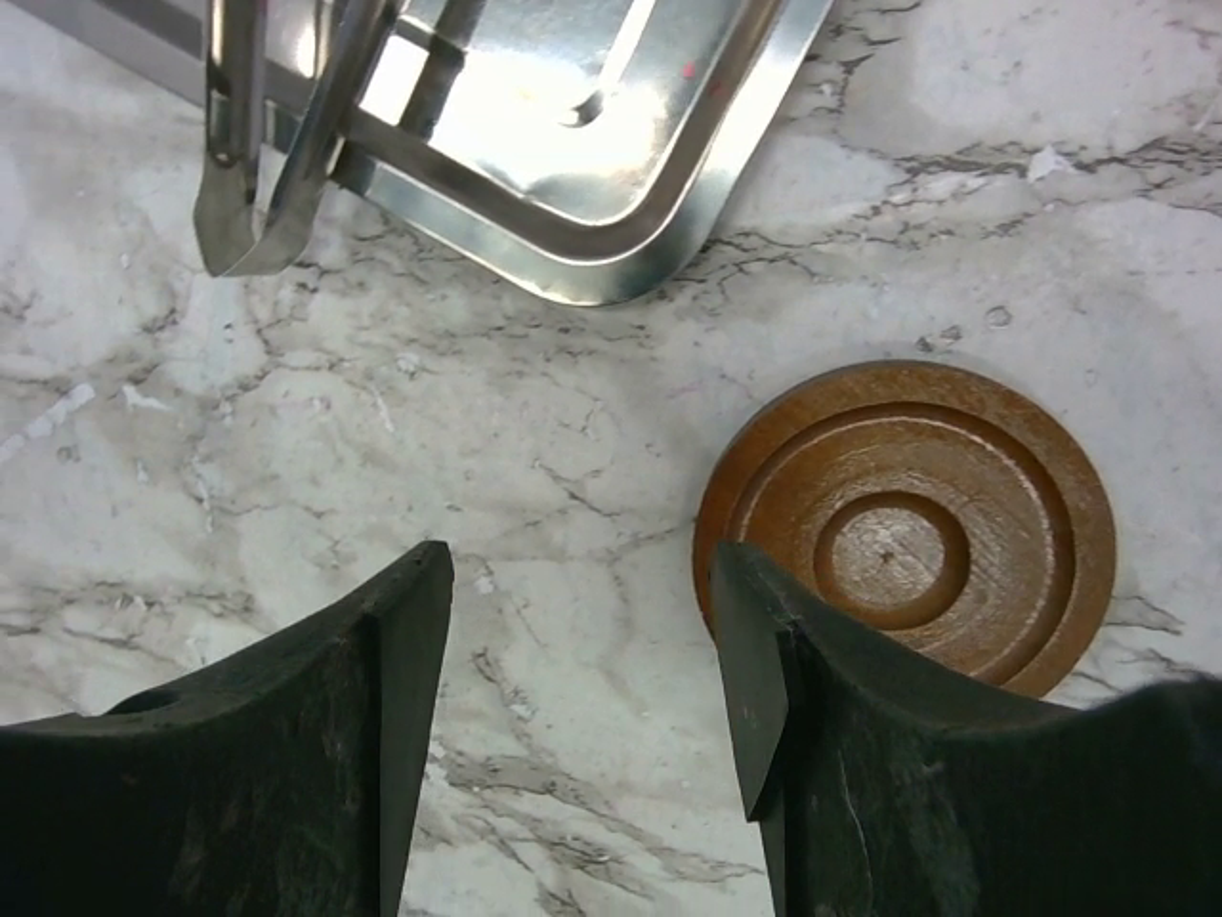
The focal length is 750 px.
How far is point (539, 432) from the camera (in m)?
0.22
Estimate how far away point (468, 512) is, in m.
0.23
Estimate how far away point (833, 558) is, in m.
0.21
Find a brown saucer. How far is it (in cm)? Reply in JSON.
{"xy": [930, 505], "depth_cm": 20.0}
